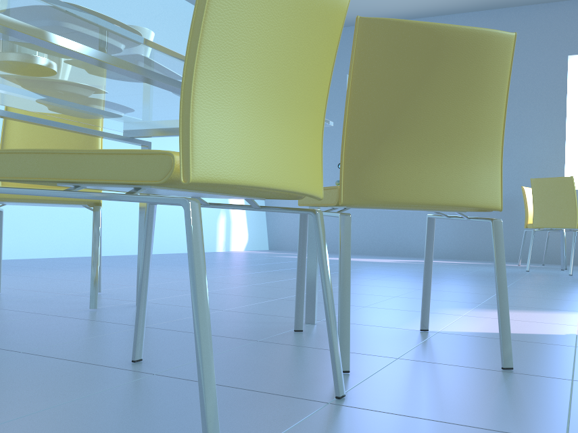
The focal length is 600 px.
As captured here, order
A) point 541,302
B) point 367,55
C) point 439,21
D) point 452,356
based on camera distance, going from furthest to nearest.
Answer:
point 439,21 > point 541,302 > point 452,356 > point 367,55

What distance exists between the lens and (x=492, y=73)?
123cm

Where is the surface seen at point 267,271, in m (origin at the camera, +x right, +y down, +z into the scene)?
(-0.13, 0.34, 3.73)

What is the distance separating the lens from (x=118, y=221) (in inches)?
195

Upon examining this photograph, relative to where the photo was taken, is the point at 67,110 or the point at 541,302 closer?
the point at 67,110

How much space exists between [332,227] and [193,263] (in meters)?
5.96

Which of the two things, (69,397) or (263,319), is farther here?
(263,319)

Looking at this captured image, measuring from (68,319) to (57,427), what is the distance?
0.94m

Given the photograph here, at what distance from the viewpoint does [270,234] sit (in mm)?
6971

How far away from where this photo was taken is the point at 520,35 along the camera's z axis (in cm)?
579

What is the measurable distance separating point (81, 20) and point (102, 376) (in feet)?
2.02

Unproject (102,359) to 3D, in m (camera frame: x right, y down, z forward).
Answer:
(-0.38, 0.29, 1.23)

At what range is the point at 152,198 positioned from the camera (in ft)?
2.41

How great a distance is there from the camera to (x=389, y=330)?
65.6 inches

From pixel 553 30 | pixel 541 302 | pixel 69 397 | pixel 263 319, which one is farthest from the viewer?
pixel 553 30

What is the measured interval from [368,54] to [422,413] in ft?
2.24

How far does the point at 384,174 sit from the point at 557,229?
3.90 m

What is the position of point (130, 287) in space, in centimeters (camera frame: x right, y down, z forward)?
(-68, 30, 259)

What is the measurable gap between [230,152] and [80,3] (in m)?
4.54

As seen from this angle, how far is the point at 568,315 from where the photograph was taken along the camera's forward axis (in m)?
2.07

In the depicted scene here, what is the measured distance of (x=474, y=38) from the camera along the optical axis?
1.20 meters

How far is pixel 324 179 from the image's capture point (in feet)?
21.9

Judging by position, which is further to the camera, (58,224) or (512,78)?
(512,78)
